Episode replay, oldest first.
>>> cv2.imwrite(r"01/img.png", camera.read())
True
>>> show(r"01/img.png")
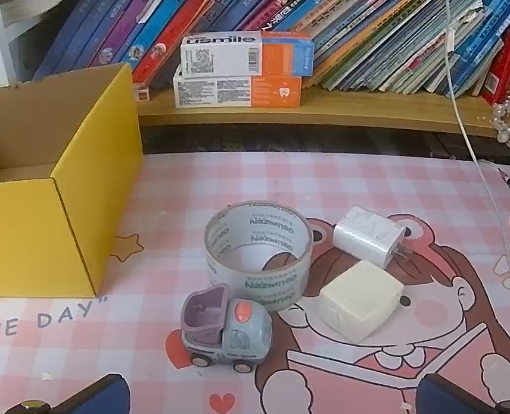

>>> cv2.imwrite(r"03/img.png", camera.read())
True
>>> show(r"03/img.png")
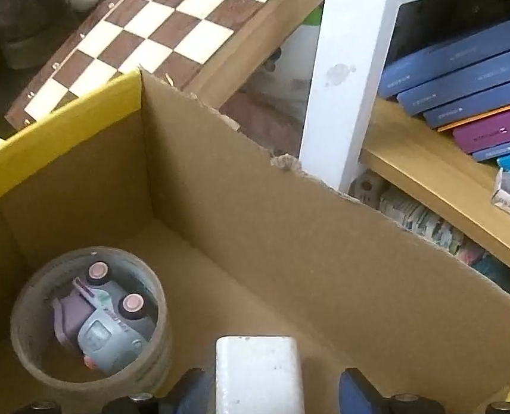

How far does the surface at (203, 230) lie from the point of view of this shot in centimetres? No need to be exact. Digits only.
26

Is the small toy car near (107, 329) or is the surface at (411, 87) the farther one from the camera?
surface at (411, 87)

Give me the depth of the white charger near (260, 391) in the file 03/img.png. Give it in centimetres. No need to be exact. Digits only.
20

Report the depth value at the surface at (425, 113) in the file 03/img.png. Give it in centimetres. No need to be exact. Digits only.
33

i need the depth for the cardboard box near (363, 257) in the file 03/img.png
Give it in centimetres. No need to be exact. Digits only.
18

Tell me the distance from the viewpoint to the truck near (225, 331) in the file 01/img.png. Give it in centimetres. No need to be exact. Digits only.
27

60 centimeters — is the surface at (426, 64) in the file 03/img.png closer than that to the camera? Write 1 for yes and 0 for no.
1

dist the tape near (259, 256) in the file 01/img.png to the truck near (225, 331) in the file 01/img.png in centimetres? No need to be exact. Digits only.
11

